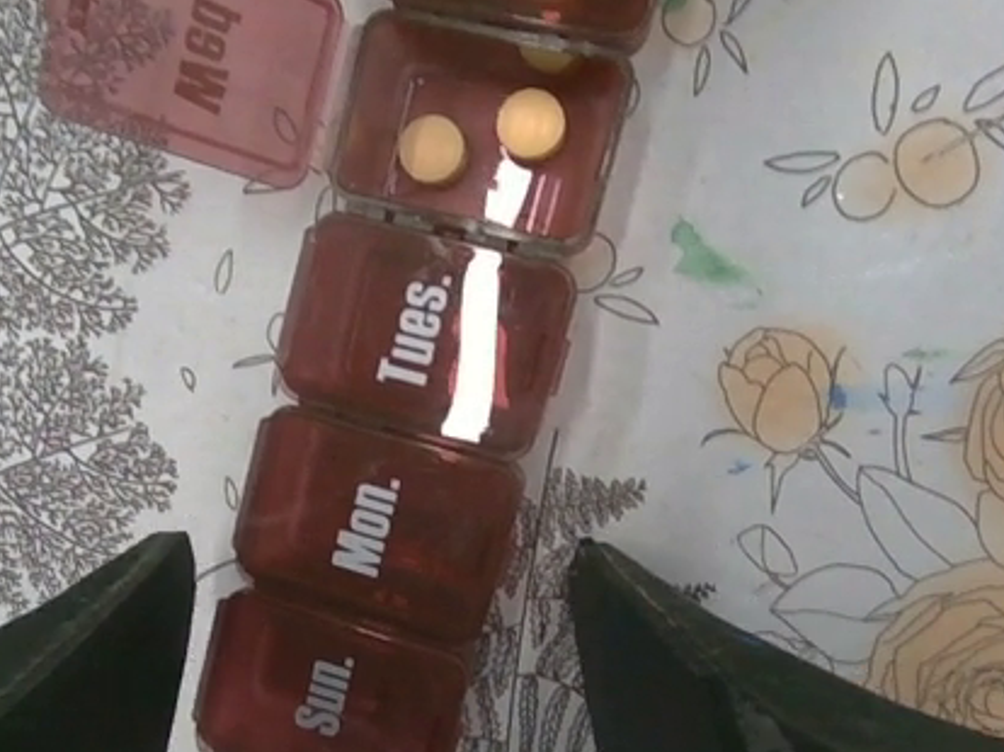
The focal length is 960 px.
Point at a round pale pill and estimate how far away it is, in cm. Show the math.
Location: (532, 122)
Edges: (532, 88), (532, 161)
Size in pixels = 161 − 88 = 73 px
True size ≈ 1.0 cm
Depth = focal length × true size ÷ size in pixels = 960 × 1.0 ÷ 73 = 13.2 cm
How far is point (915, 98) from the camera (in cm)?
13.6
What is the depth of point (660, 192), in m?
0.145
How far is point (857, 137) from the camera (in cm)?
13.8
